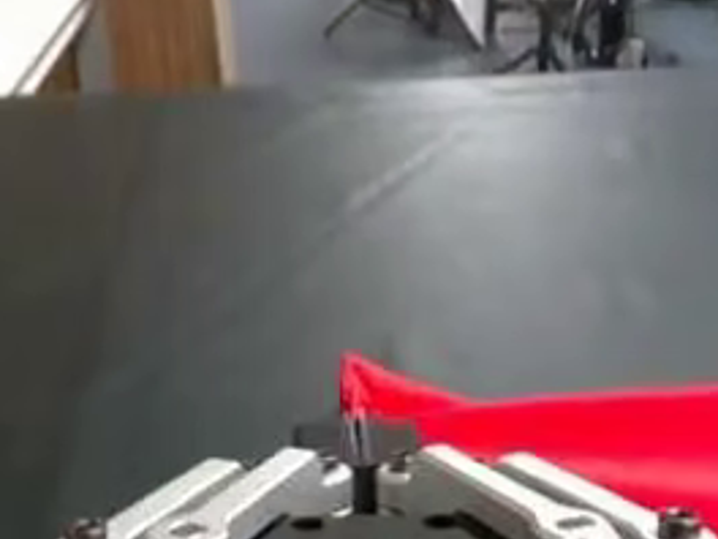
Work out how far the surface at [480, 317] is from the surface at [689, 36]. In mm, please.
3212 mm

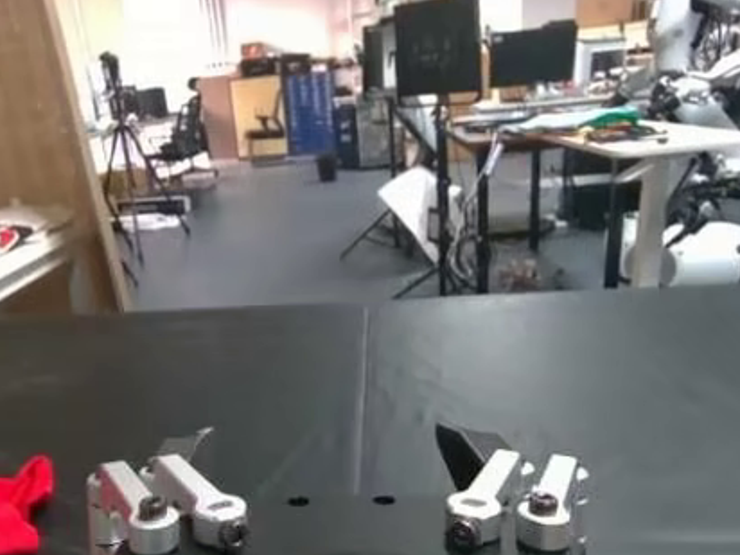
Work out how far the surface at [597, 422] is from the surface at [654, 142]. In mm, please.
1293 mm

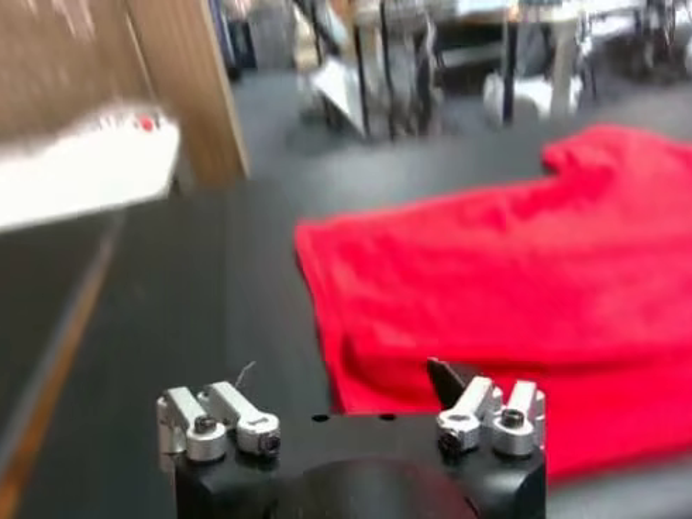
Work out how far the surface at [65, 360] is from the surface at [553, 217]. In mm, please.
471 mm

